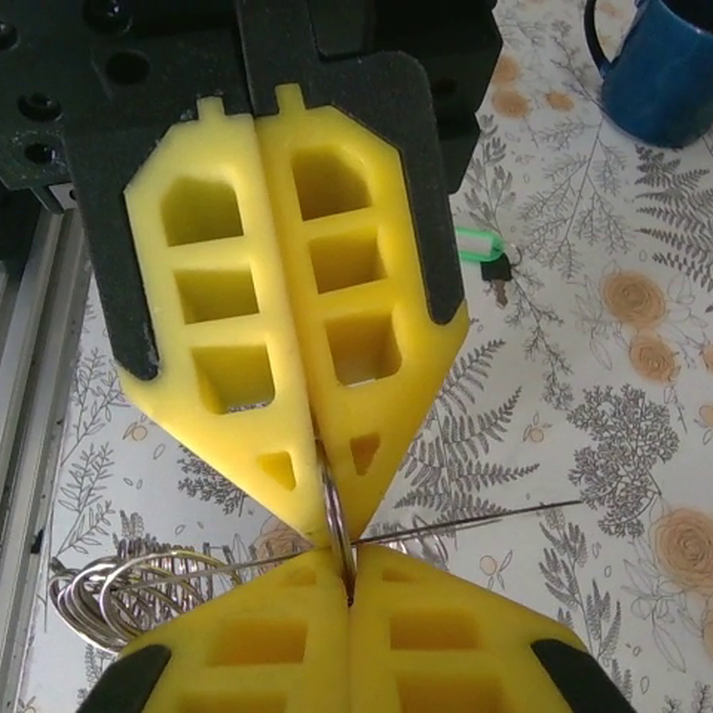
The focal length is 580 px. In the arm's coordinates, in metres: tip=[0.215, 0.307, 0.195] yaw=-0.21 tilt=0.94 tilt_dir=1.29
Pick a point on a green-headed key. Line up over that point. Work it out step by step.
Green-headed key: pixel (479, 253)
Going straight down, the gripper lands at: (302, 638)
Gap right in the image ≈ 0.102 m
Gap up in the image ≈ 0.208 m
Image right, in the arm's axes = (cos(yaw), sin(yaw)) = (cos(-0.21), sin(-0.21)) = (0.978, -0.208)
Image up, in the arm's axes = (-sin(yaw), cos(yaw)) = (0.208, 0.978)
Move = gap right × image right + gap up × image up = 0.102 × (0.978, -0.208) + 0.208 × (0.208, 0.978) = (0.143, 0.182) m
Target = tip + move = (0.215, 0.307) + (0.143, 0.182) = (0.358, 0.489) m
Distance to move = √(0.143² + 0.182²) = 0.231 m
Lined up already (within 0.02 m)? 0.231 ≥ 0.02, so no
